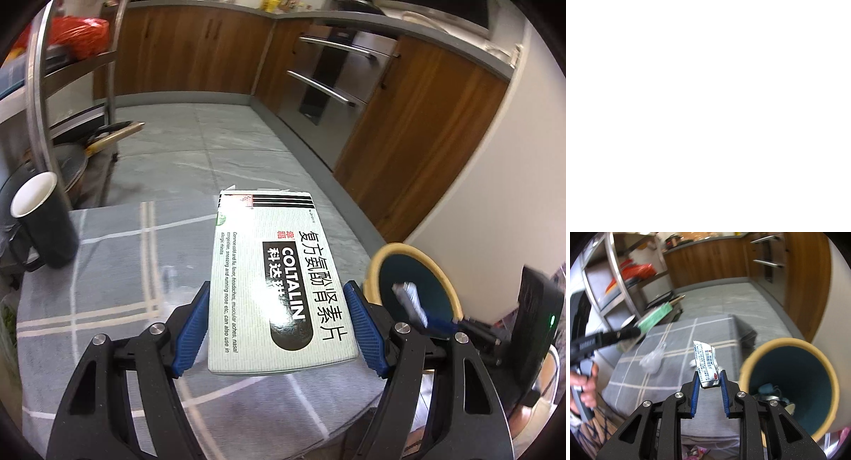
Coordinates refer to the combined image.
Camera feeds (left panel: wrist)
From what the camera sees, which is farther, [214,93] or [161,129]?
[214,93]

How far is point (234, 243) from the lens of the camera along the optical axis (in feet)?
0.408

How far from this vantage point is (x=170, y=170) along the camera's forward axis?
733 mm

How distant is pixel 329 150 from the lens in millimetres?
830

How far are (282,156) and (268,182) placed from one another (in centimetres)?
26.9

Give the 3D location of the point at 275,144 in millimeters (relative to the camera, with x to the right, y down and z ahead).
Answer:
(-25, -470, 1110)

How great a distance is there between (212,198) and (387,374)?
363mm

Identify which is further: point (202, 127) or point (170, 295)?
point (202, 127)

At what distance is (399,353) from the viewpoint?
0.063 metres

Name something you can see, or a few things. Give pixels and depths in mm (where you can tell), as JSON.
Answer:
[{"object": "black mug", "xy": [43, 219]}, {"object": "pale green Coltalin medicine box", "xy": [272, 280], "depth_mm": 110}, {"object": "grey checked table", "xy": [106, 290], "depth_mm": 204}, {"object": "sachet", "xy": [410, 301], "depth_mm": 168}, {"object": "bin", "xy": [417, 280], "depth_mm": 409}, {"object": "metal shelf rack", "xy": [39, 88]}]

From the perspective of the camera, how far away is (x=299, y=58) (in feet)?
2.861

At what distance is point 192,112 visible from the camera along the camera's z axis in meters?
1.156

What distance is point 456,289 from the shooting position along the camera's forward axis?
1.186 feet

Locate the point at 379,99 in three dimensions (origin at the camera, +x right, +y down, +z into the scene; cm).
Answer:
(32.7, -43.8, 56.9)

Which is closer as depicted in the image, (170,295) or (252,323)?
(252,323)

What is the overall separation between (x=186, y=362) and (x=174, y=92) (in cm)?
161.9

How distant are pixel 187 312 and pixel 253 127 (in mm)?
1306

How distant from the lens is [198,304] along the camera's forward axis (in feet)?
0.303
